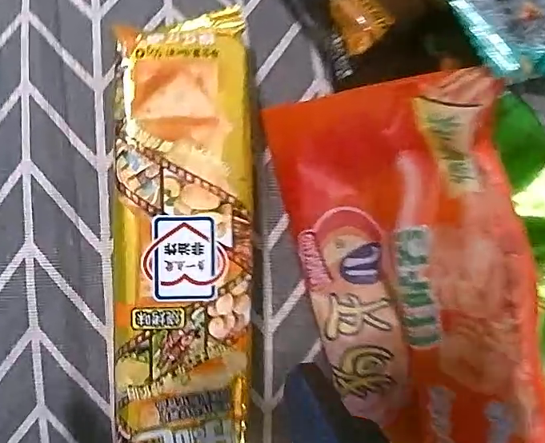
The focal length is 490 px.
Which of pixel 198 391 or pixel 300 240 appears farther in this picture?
pixel 300 240

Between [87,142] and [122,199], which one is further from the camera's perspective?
[87,142]

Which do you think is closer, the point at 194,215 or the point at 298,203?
the point at 194,215

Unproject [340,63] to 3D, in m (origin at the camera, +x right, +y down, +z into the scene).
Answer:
(0.024, -0.051, 0.157)

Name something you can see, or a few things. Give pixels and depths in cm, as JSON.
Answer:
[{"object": "gold cracker pack", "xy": [185, 308], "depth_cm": 13.1}]

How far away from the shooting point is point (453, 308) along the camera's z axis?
0.129 metres

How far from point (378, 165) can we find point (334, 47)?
0.046m

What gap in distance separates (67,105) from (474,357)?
151 mm

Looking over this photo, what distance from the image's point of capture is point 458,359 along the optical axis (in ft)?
0.422

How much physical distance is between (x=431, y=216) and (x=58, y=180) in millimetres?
117

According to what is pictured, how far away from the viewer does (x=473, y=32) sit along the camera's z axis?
0.376 feet

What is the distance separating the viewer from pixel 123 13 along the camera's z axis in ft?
0.530

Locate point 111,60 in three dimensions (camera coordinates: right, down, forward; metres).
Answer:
(-0.054, -0.057, 0.159)

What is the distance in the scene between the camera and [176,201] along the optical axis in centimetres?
13.3

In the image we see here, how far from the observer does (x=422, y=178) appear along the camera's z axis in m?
0.132

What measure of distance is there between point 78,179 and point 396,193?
0.101 meters

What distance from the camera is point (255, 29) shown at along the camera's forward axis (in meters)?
0.174

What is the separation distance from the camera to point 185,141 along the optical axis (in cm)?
13.6
